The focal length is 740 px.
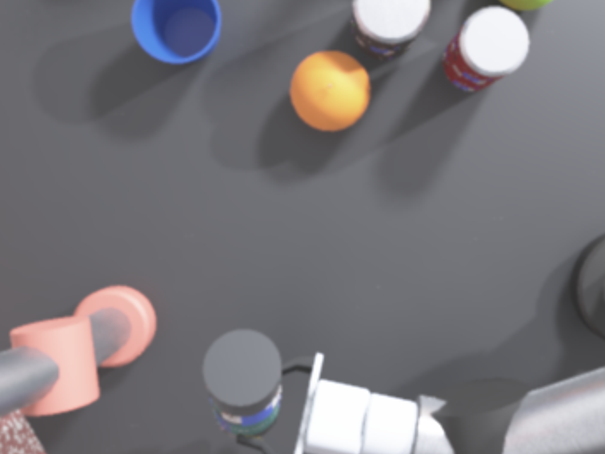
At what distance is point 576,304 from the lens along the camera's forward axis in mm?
800

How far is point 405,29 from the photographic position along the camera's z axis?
70.3 centimetres

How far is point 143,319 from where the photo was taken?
2.651 ft

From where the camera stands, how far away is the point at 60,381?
634mm

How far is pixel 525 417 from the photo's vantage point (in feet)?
2.058
